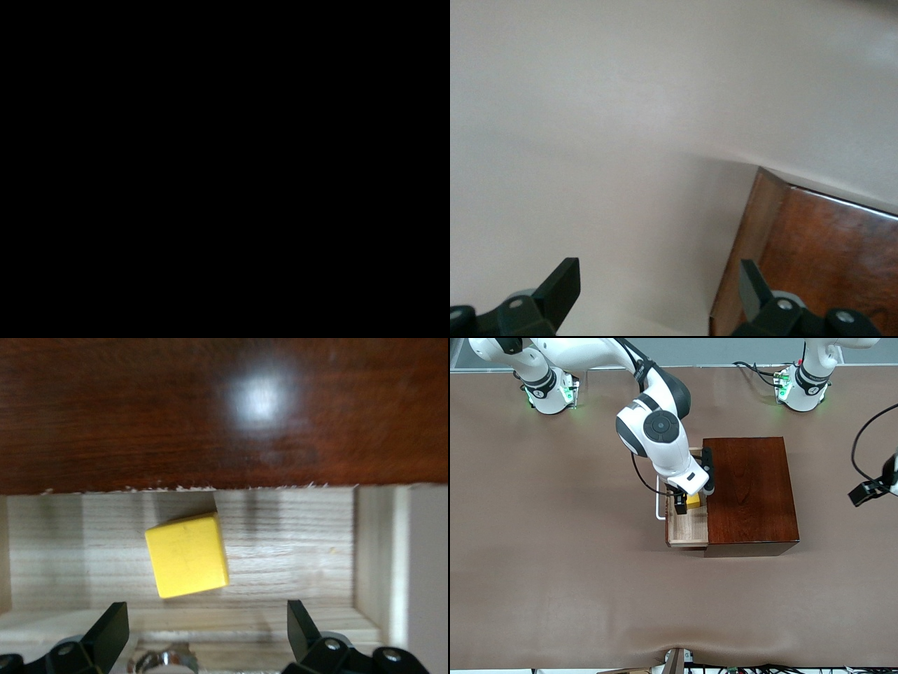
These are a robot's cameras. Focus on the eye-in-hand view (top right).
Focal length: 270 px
[request] the depth at the box at (814, 260)?
[reply] 0.336m
[request] Relative to the TCP, is the box at (814, 260) off to the right?
[reply] Yes
